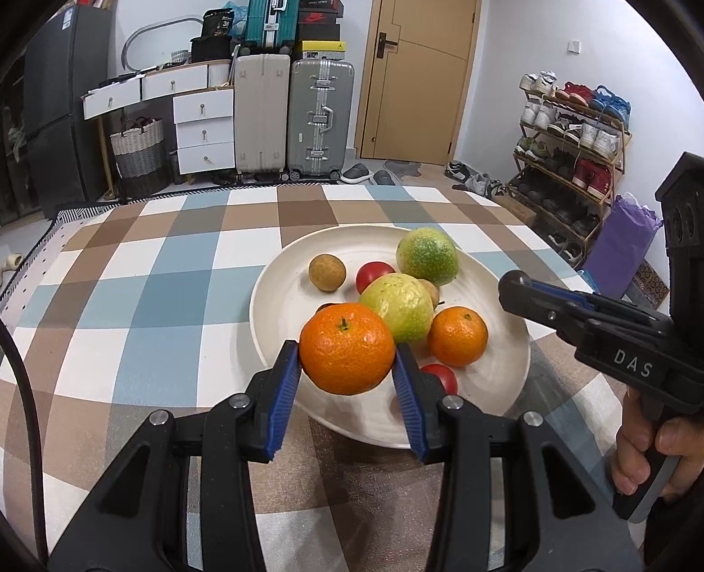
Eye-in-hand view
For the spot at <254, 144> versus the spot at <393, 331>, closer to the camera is the spot at <393, 331>.
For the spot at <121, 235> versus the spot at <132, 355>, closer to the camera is the spot at <132, 355>.
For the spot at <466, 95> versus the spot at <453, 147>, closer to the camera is the spot at <466, 95>.
